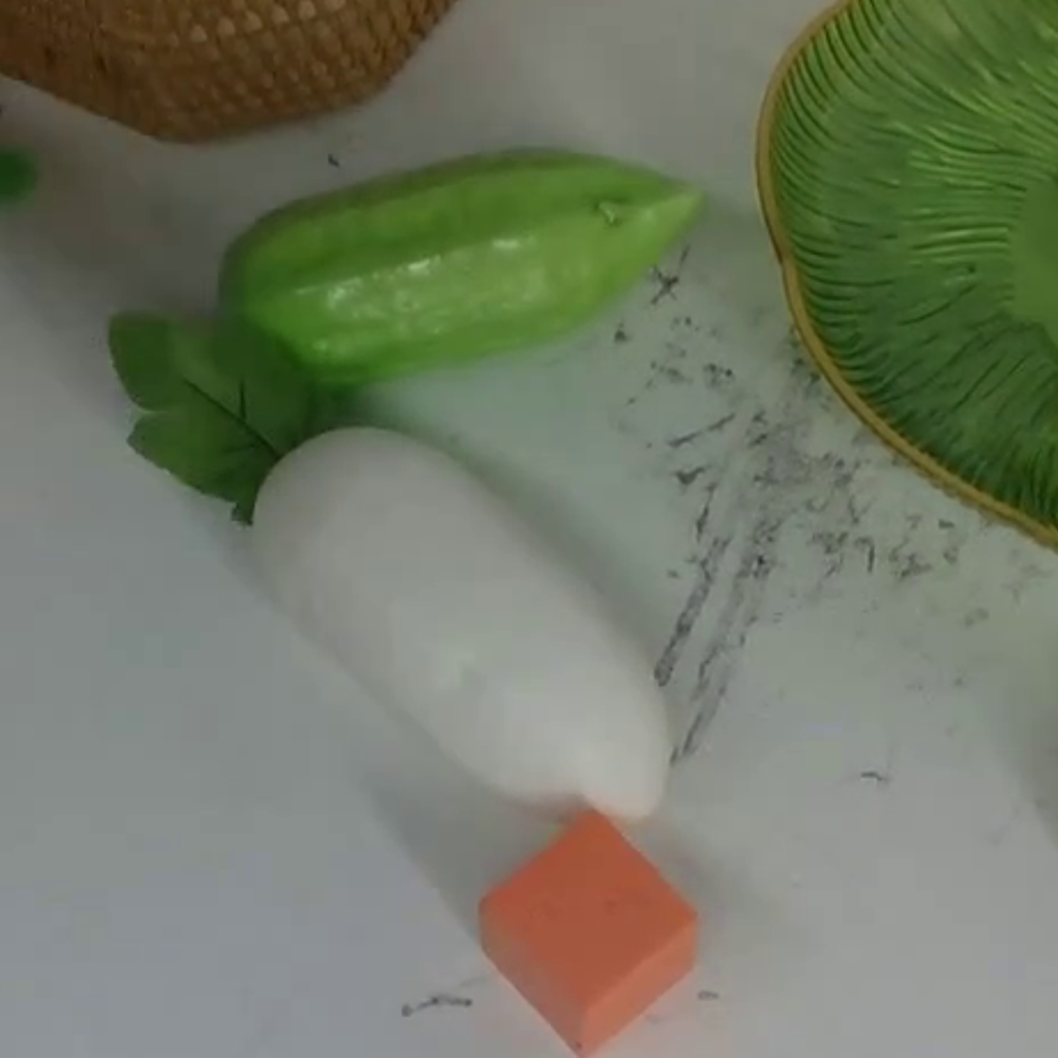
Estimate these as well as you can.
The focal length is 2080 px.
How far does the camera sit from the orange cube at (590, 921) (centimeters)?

46.0 centimeters.

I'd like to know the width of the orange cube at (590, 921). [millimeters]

41 millimeters.

